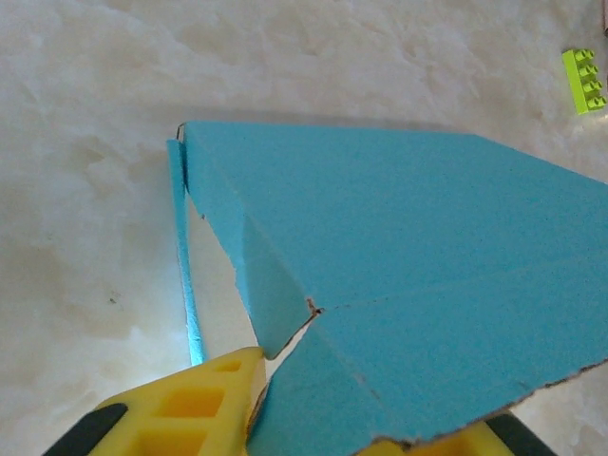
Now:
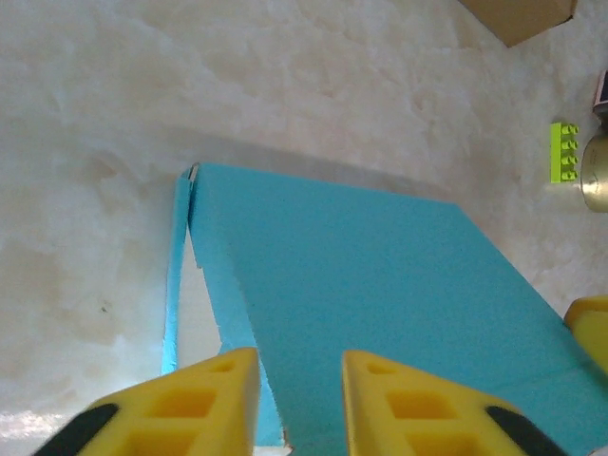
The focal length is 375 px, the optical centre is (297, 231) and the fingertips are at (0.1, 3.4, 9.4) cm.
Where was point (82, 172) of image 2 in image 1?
[67, 160]
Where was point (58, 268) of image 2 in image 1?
[57, 261]
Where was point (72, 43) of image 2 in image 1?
[38, 35]
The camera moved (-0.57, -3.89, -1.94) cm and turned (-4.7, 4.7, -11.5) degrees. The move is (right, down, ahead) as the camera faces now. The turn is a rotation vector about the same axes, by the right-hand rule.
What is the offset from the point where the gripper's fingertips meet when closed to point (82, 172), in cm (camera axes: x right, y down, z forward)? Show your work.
Match in image 1: (67, 160)
Lens distortion: small
Corrected for the turn = (67, 160) rotated by (4.7, -4.7, 11.5) degrees = (40, 71)
Shift in y = 71 - 172 = -101 px
Pixels from centre = 71 - 231 = -160 px
Depth = (focal length * move down - pixels from centre * move ahead) / shift = (375 * (-3.89) - (-160) * (-1.94)) / (-101) = (-1458.75 - 310.4) / (-101) = -1769.15 / (-101) = 17.5 cm
Right of the camera ≈ -10.2 cm
Down from the camera ≈ -2.8 cm
Offset = (right, down, depth) - fingertips = (-10.2, -2.8, 17.5) - (0.1, 3.4, 9.4) = (-10.3, -6.2, 8.1) cm
Would the fingertips close on that exact spot? no
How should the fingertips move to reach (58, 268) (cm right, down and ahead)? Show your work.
Match in image 1: (57, 261)
Lens distortion: small
Corrected for the turn = (57, 261) rotated by (4.7, -4.7, 11.5) degrees = (13, 177)
Shift in y = 177 - 268 = -91 px
Pixels from centre = 177 - 231 = -54 px
Depth = (focal length * move down - pixels from centre * move ahead) / shift = (375 * (-3.89) - (-54) * (-1.94)) / (-91) = (-1458.75 - 104.76) / (-91) = -1563.51 / (-91) = 17.2 cm
Right of the camera = (x - centre x) * depth / focal length = (58 - 297) * 17.2 / 375 = -11.0 cm
Down from the camera = (y - centre y) * depth / focal length = (268 - 231) * 17.2 / 375 = 1.7 cm
Offset = (right, down, depth) - fingertips = (-11.0, 1.7, 17.2) - (0.1, 3.4, 9.4) = (-11.1, -1.7, 7.8) cm
Would the fingertips close on that exact spot? no
